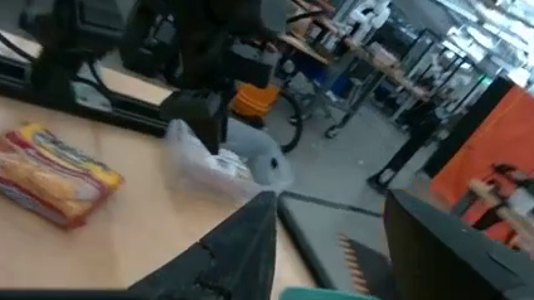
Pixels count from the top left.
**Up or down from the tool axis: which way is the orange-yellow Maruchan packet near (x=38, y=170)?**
You'd move down.

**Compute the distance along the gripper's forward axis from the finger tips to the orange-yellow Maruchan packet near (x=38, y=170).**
Still 10.9 in.

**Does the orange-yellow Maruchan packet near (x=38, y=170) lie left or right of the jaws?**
Pretty sure it's left.

